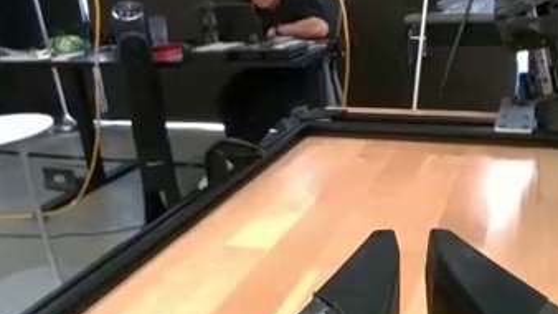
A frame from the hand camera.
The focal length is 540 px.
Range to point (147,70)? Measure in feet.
8 ft
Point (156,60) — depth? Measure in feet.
8 ft
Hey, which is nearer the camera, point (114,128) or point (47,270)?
point (47,270)
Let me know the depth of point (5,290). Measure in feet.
7 ft
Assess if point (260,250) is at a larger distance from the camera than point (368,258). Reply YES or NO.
YES
